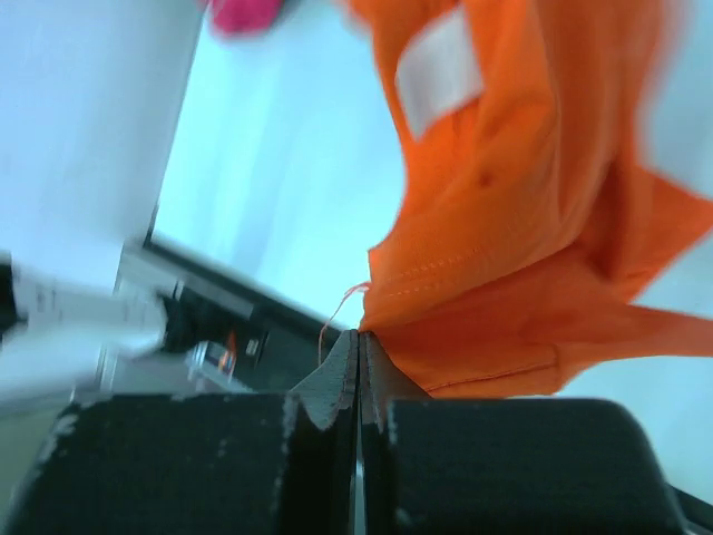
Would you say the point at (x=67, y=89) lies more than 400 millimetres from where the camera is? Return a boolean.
True

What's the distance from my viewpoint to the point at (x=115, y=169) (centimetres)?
78.2 centimetres

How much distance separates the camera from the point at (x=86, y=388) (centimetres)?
91.5 centimetres

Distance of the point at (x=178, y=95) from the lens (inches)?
29.9 inches

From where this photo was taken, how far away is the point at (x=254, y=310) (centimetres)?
64.2 centimetres

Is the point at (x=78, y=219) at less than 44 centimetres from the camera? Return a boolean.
False

